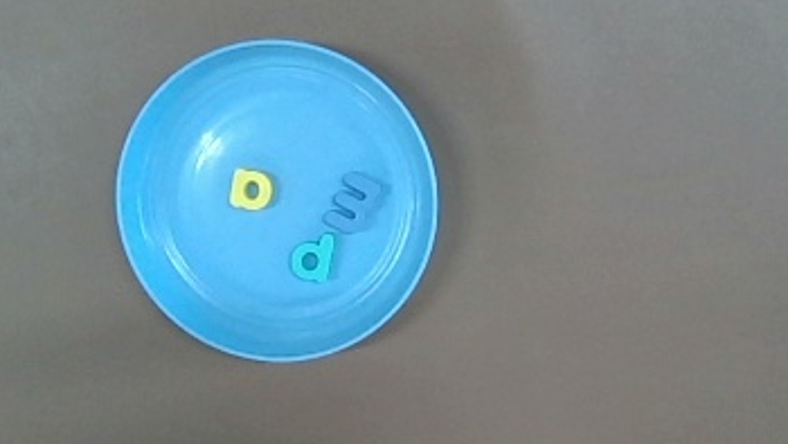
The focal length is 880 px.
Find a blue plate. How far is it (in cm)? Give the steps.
Pixel: (178, 269)
Edge pixels: (115, 201), (440, 201)
Span in the image = 440 - 115 = 325 px
Actual span ≈ 19.9 cm
Depth = focal length × actual span / span in the image = 880 × 19.9 / 325 = 53.9 cm
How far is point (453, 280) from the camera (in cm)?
56.4
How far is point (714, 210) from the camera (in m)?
0.556
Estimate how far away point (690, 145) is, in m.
0.551
